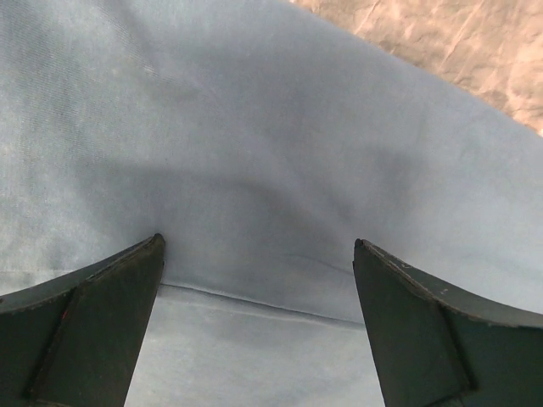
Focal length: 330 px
[INFO] tool tip to the cloth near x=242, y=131: 5.0 cm
